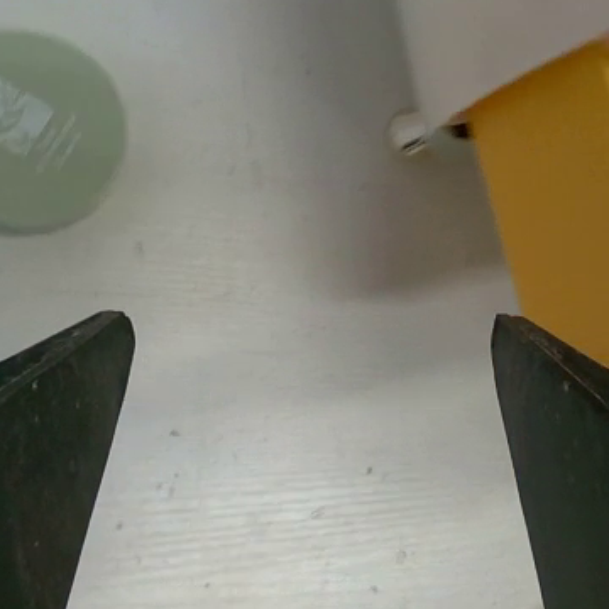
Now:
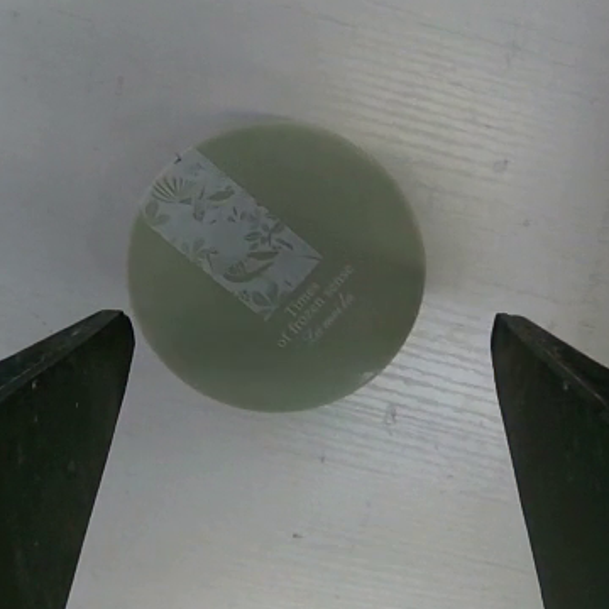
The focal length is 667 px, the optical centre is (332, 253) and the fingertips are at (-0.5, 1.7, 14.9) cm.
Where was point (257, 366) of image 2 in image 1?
[24, 190]
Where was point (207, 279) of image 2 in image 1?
out of view
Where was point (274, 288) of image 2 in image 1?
[26, 135]
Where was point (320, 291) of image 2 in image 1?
[57, 133]
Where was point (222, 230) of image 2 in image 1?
out of view
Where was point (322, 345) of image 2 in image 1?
[67, 169]
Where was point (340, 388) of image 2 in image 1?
[83, 207]
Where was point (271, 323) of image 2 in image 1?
[27, 159]
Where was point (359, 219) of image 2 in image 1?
[73, 83]
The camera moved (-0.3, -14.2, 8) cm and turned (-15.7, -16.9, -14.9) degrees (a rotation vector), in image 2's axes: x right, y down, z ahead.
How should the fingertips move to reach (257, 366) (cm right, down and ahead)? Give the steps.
Match in image 1: (24, 190)
Lens distortion: small
Corrected for the turn = (24, 190) rotated by (15.7, 16.9, 14.9) degrees = (274, -44)
Shift in y = -44 − 366 = -410 px
Pixels from centre = -44 − 253 = -297 px
Depth = (focal length × move down − pixels from centre × move ahead) / shift = (667 × (-14.2) − (-297) × 8) / (-410) = (-9471.4 − (-2376)) / (-410) = -7095.4 / (-410) = 17.3 cm
Right of the camera = (x − centre x) × depth / focal length = (257 − 332) × 17.3 / 667 = -1.9 cm
Down from the camera = (y − centre y) × depth / focal length = (366 − 253) × 17.3 / 667 = 2.9 cm
Offset = (right, down, depth) − fingertips = (-1.9, 2.9, 17.3) − (-0.5, 1.7, 14.9) = (-1.4, 1.2, 2.4) cm
Between the fingers? no
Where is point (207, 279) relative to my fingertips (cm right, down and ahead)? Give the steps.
Match in image 1: out of view, so can't triangulate
Depth ≈ 16.7 cm
Right of the camera = (x − centre x) × depth / focal length = (207 − 332) × 16.7 / 667 = -3.1 cm
Down from the camera = (y − centre y) × depth / focal length = (279 − 253) × 16.7 / 667 = 0.7 cm
Offset = (right, down, depth) − fingertips = (-3.1, 0.7, 16.7) − (-0.5, 1.7, 14.9) = (-2.6, -1.0, 1.8) cm
Between the fingers? no
